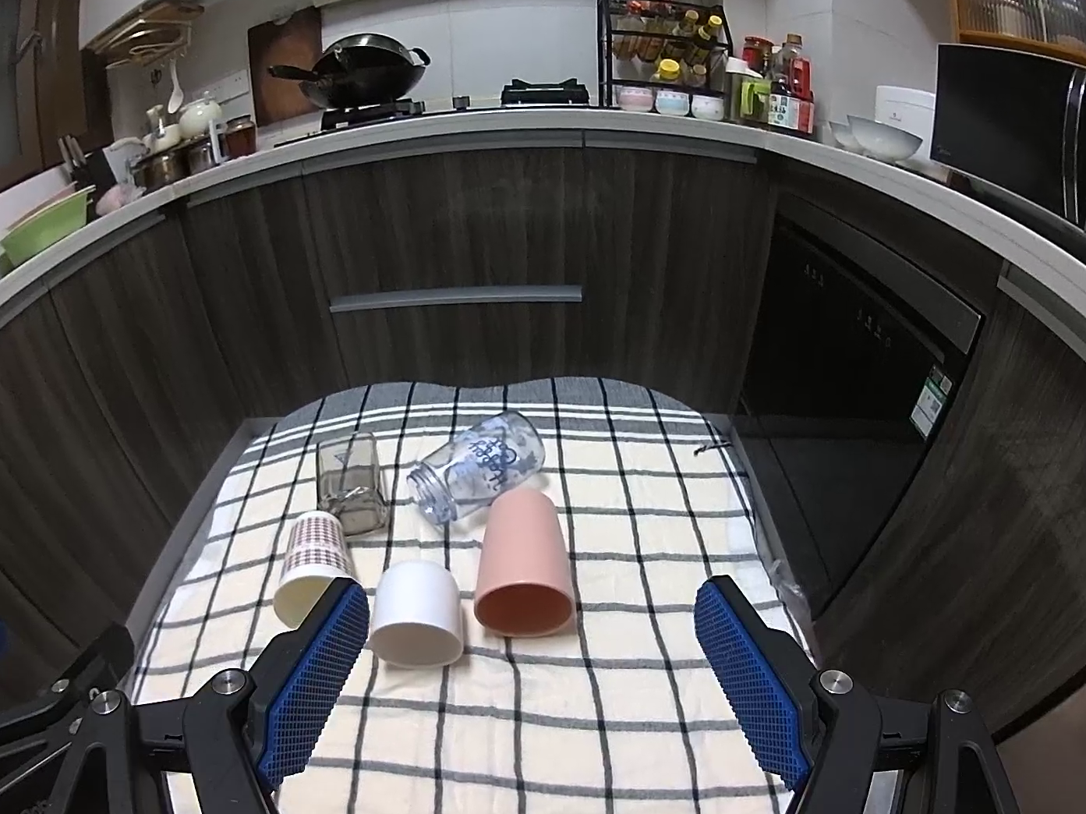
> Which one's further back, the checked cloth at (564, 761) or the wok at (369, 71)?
wok
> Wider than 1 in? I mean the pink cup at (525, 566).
yes
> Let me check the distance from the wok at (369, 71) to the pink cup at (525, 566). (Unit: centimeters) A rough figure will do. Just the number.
116
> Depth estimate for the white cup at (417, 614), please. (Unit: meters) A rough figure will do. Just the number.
0.31
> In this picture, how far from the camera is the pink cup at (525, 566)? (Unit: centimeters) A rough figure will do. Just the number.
33
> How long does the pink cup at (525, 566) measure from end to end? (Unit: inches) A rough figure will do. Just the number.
5
